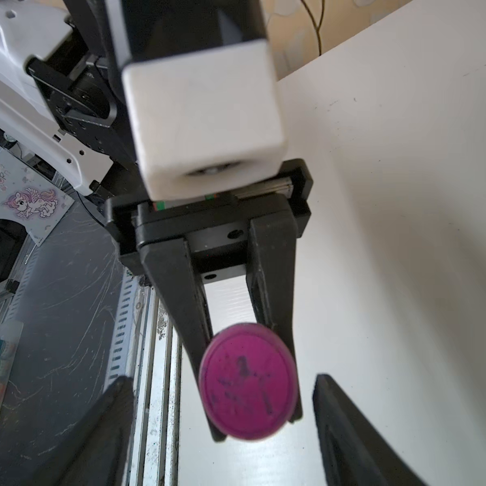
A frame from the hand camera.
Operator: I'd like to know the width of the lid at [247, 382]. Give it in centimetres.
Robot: Side to side, the width of the lid at [247, 382] is about 3 centimetres.
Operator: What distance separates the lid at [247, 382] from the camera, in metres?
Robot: The camera sees the lid at [247, 382] at a depth of 0.09 metres.
